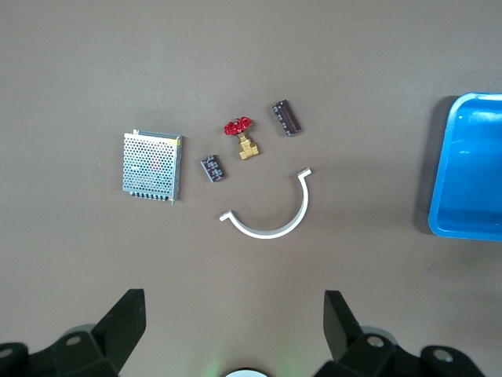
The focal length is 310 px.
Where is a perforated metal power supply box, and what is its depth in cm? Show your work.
Pixel: (152, 153)
Edge pixels: (148, 198), (153, 132)
Span in the image = √((153 − 148)² + (198 − 132)²) = 66 px
Real span ≈ 12.6 cm
Depth = focal length × real span ÷ span in the image = 310 × 12.6 ÷ 66 = 59.2 cm
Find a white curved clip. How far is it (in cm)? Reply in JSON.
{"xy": [263, 235], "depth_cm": 60.2}
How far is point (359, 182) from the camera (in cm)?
59.0
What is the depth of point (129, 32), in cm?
55.2
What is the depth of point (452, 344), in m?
0.655
